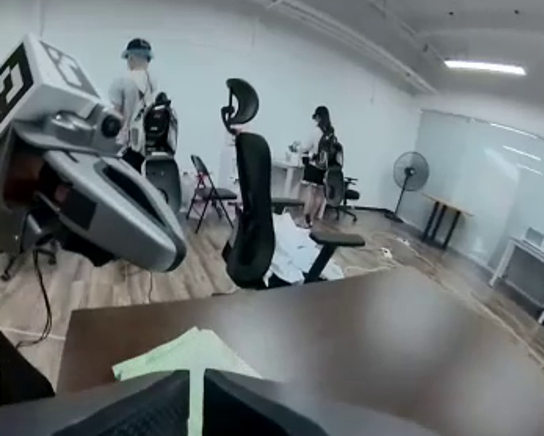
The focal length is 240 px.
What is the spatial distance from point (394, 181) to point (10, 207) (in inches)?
238.04

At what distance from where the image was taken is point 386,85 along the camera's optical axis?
4404mm

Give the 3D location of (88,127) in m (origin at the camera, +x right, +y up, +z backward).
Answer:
(-0.124, 0.071, -0.132)

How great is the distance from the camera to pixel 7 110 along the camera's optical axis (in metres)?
0.082

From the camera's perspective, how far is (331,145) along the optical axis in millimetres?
3135

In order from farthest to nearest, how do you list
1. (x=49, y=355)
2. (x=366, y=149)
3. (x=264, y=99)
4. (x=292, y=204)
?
(x=366, y=149) > (x=264, y=99) > (x=292, y=204) > (x=49, y=355)

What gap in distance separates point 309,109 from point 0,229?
4015 millimetres

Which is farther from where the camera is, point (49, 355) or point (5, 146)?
point (49, 355)

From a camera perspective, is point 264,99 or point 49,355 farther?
point 264,99

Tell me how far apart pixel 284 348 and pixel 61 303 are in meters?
1.520

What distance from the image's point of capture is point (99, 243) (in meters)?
0.114

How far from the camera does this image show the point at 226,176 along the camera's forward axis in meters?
3.086

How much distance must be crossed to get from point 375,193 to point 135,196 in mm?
5495

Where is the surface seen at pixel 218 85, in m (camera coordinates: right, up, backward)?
(-0.588, 1.708, -2.844)

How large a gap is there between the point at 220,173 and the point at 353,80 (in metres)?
2.855

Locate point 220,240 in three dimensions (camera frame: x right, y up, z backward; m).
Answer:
(-0.511, -0.225, -2.341)

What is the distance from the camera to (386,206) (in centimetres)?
548.8

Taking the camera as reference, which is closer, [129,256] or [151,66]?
[129,256]

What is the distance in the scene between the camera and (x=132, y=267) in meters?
1.564

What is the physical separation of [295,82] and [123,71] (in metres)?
2.333

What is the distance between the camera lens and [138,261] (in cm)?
12.2

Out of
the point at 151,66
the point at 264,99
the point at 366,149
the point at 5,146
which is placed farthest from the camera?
the point at 366,149

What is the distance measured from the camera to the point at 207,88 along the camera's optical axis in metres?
2.784
